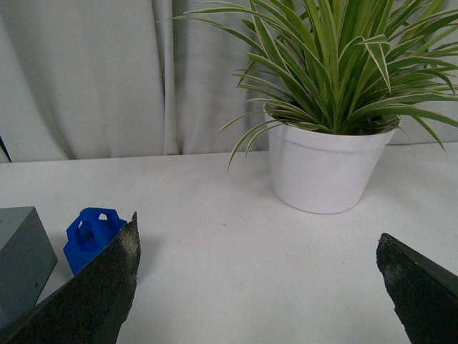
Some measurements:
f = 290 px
1. You're trying to reach the white pot @ (323, 165). Move left or right?
(a) left
(b) right
(b)
2. how far away is the white pot @ (323, 165) from the camera in this shot
(a) 358 millimeters
(b) 729 millimeters
(c) 176 millimeters
(d) 86 millimeters
(a)
